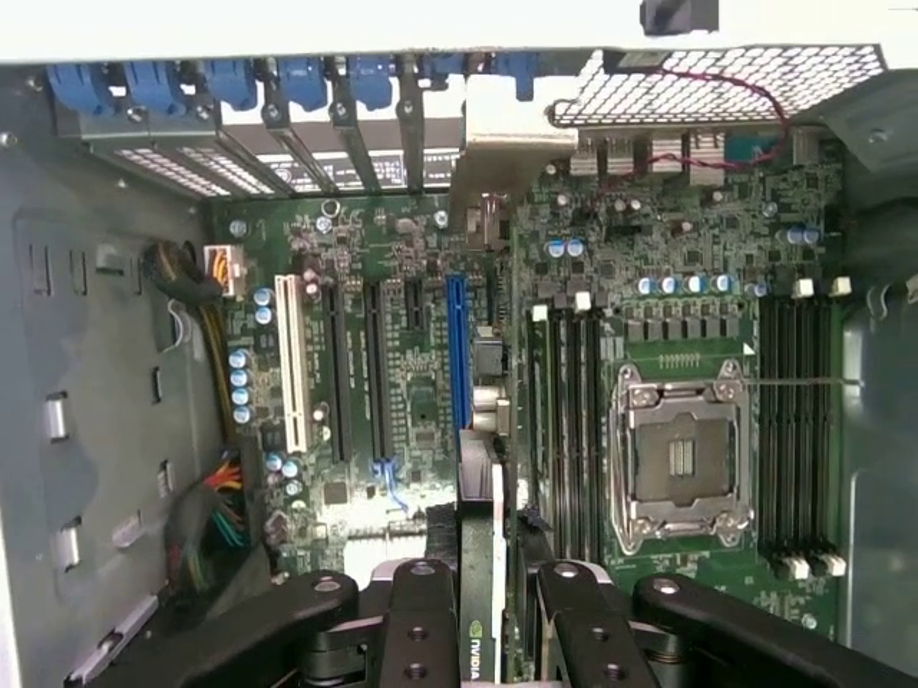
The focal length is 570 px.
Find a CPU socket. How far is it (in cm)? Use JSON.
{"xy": [677, 433], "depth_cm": 29.6}
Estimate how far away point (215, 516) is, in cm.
24.4
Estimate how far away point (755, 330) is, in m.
0.296
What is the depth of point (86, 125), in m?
0.166
